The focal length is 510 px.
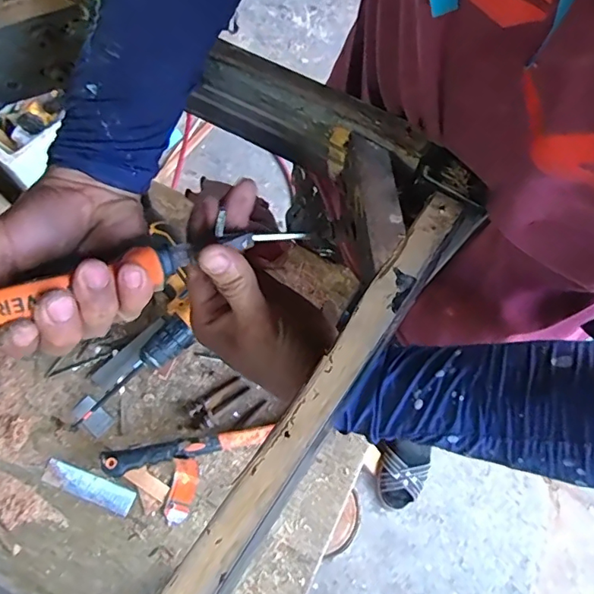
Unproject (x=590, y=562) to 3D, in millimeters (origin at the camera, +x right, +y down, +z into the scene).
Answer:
(674, 609, 1164)

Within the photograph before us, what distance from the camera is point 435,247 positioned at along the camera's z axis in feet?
0.94

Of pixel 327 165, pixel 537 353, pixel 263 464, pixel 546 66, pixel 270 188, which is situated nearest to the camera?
pixel 546 66

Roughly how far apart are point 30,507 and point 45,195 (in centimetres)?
49.9

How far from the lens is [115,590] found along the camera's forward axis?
0.60 metres

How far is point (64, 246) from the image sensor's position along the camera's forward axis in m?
0.30

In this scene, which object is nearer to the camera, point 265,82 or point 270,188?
point 265,82

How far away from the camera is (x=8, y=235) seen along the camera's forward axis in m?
0.28

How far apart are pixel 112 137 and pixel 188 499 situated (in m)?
0.48

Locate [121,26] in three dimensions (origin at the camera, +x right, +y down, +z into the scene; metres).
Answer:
(-0.096, -0.149, 0.278)

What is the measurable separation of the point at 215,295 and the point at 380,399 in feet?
0.41

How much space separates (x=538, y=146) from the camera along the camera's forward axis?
202 millimetres

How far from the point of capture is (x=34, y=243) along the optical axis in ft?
0.95

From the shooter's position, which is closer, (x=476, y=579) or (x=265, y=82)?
(x=265, y=82)

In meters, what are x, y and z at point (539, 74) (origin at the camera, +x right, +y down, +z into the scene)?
(0.089, -0.082, 0.187)

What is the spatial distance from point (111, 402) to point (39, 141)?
2.190 feet

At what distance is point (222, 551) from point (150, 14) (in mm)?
276

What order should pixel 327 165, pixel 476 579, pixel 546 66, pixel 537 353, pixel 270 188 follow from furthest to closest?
1. pixel 270 188
2. pixel 476 579
3. pixel 327 165
4. pixel 537 353
5. pixel 546 66

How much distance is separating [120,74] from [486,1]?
198 millimetres

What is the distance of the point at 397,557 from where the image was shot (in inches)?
41.90

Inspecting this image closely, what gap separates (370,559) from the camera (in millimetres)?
1064

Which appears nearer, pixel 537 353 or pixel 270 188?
pixel 537 353

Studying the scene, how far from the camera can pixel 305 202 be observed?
65.8cm
